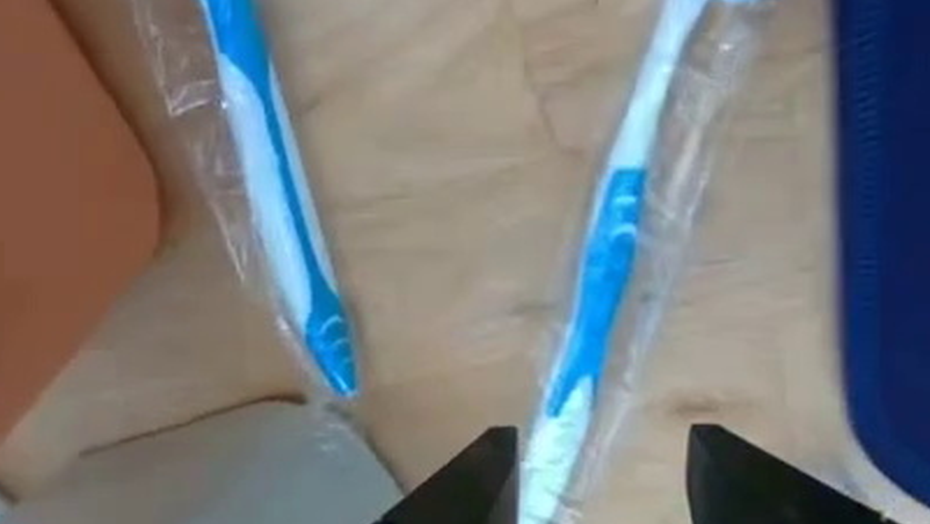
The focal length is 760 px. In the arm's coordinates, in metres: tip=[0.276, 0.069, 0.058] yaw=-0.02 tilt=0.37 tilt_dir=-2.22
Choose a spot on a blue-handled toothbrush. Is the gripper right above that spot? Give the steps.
Blue-handled toothbrush: at (599, 288)
Where the gripper would land: (642, 245)
Offset right in the image ≈ -0.008 m
Offset up in the image ≈ -0.011 m
Image right, in the arm's axes = (cos(yaw), sin(yaw)) = (cos(-0.02), sin(-0.02)) = (1.000, -0.020)
Image up, in the arm's axes = (-sin(yaw), cos(yaw)) = (0.020, 1.000)
Move = offset right × image right + offset up × image up = -0.008 × (1.000, -0.020) + (-0.011) × (0.020, 1.000) = (-0.008, -0.011) m
Goal = tip + move = (0.276, 0.069) + (-0.008, -0.011) = (0.268, 0.058) m
Length of the move = √((-0.008)² + (-0.011)²) = 0.014 m
Lined up (within 0.02 m)? 0.014 < 0.02, so yes
